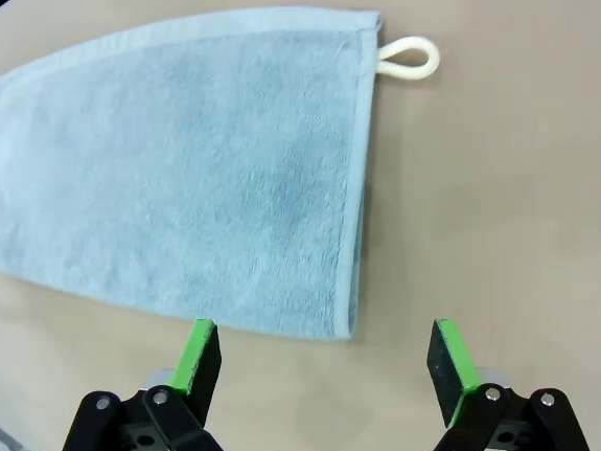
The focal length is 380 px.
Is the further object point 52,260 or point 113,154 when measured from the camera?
point 52,260

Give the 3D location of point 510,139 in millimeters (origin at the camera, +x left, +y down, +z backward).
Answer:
(-104, -43, -165)

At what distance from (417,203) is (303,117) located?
73mm

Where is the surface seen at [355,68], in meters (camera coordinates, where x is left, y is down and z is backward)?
(-0.027, -0.078, -0.175)

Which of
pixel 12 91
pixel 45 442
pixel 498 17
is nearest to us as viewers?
pixel 498 17

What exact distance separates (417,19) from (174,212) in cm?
17.7

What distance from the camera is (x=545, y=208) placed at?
0.547 ft

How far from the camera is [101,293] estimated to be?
249mm

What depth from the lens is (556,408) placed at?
0.07 m

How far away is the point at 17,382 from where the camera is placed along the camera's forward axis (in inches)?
14.41

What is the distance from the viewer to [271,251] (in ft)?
0.69

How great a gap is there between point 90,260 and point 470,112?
271 millimetres

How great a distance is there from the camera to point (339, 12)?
6.69 inches

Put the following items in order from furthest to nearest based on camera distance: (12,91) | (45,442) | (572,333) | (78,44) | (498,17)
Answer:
(45,442)
(12,91)
(78,44)
(572,333)
(498,17)

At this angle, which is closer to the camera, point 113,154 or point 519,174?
point 519,174

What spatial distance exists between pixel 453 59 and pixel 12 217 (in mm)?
371

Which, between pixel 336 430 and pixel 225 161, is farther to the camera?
pixel 336 430

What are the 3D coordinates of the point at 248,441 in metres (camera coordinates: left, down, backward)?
(0.042, 0.168, -0.260)

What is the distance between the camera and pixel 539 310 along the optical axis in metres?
0.18

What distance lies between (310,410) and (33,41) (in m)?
0.36

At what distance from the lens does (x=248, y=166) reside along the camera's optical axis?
0.20 metres

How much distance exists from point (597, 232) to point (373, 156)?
13.2cm

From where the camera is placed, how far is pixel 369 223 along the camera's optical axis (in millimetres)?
195
